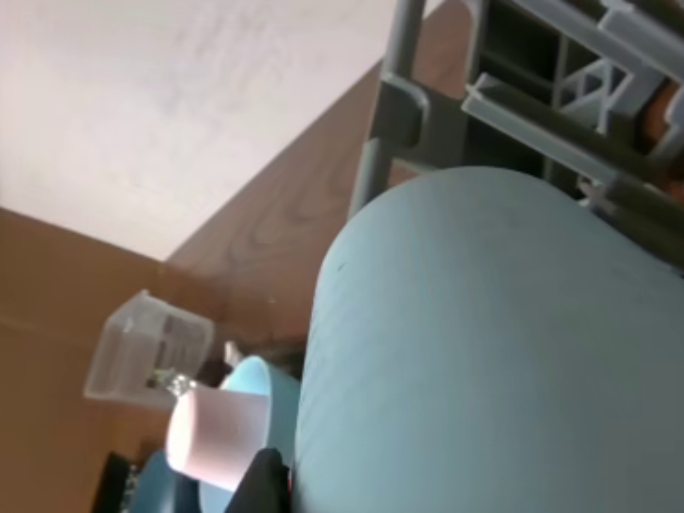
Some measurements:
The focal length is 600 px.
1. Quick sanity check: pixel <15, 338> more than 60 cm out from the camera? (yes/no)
Yes.
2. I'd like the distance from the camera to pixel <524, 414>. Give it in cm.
6.8 cm.
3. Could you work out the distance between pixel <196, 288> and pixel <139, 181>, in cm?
19.0 cm.
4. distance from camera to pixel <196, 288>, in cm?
91.2 cm.
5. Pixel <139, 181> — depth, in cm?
91.2 cm.
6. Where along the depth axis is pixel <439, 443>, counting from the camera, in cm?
6.9 cm.
